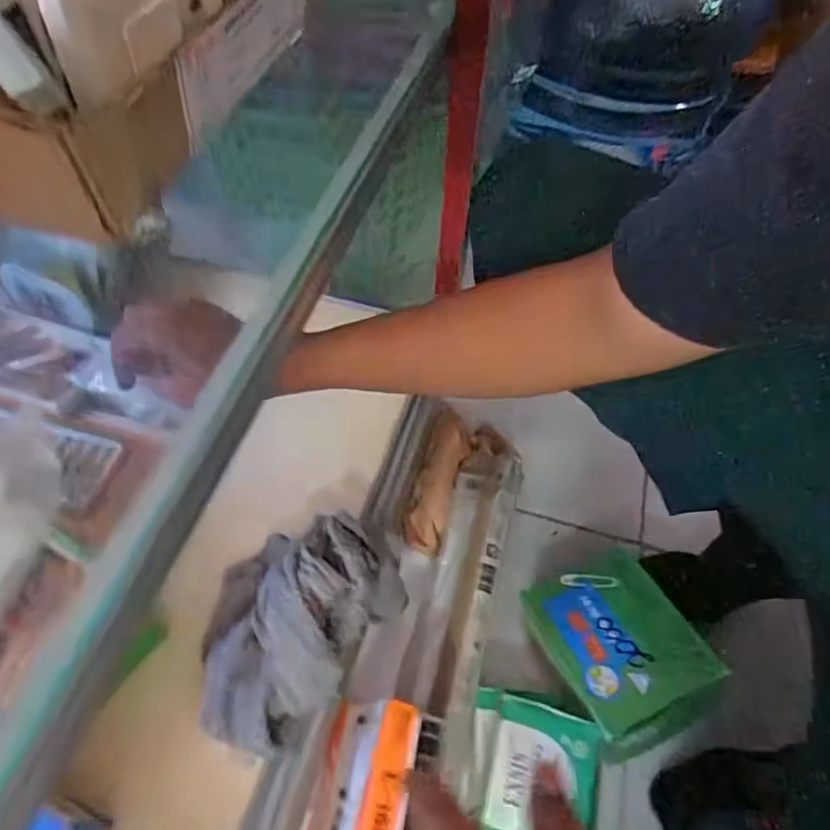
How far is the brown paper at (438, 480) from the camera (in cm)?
58.9
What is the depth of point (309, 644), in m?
0.384
